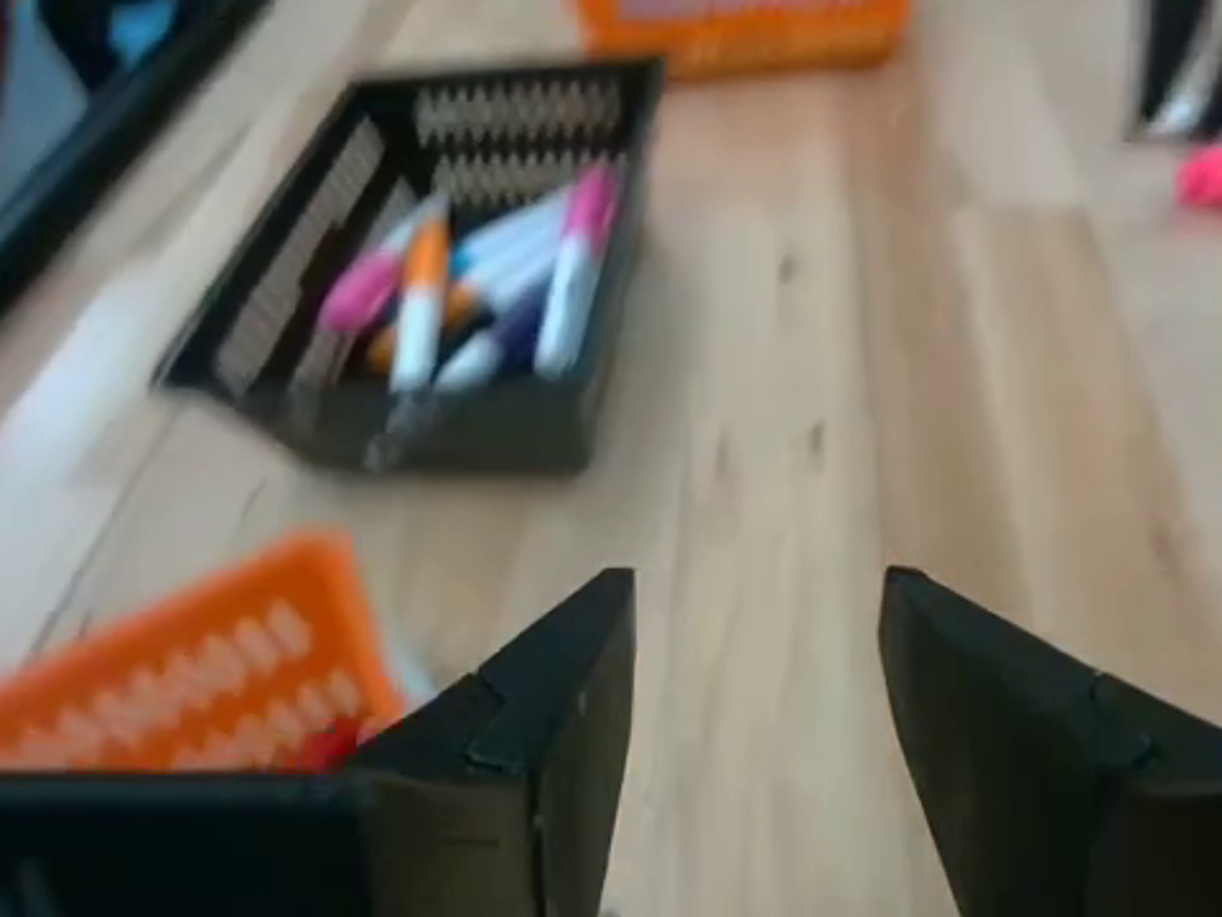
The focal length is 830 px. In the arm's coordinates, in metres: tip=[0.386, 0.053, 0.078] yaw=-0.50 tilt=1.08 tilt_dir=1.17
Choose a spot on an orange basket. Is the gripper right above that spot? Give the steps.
Orange basket: at (199, 689)
Where the gripper would land: (808, 822)
Error right in the image ≈ -0.118 m
Error up in the image ≈ 0.018 m
Image right, in the arm's axes = (cos(yaw), sin(yaw)) = (cos(-0.50), sin(-0.50)) = (0.878, -0.479)
Image up, in the arm's axes = (-sin(yaw), cos(yaw)) = (0.479, 0.878)
Move = error right × image right + error up × image up = -0.118 × (0.878, -0.479) + 0.018 × (0.479, 0.878) = (-0.095, 0.072) m
Goal = tip + move = (0.386, 0.053) + (-0.095, 0.072) = (0.291, 0.125) m
Distance to move = √((-0.095)² + 0.072²) = 0.119 m
Lined up (within 0.02 m)? 0.119 ≥ 0.02, so no
